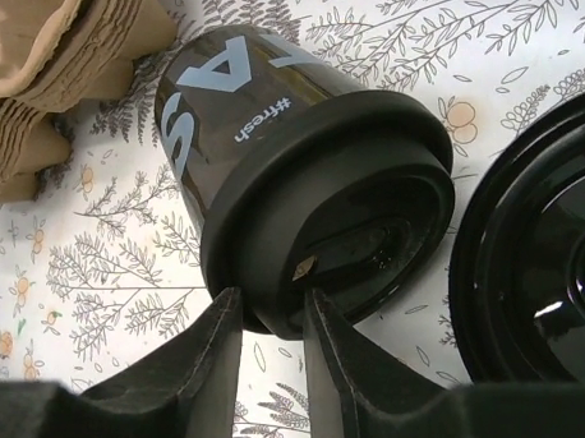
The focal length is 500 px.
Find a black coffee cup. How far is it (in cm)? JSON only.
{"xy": [314, 175], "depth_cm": 12.7}
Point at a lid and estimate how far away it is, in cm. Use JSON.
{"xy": [566, 271], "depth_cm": 12.0}
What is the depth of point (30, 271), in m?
0.340
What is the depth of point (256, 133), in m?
0.139
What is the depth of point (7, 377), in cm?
34.0
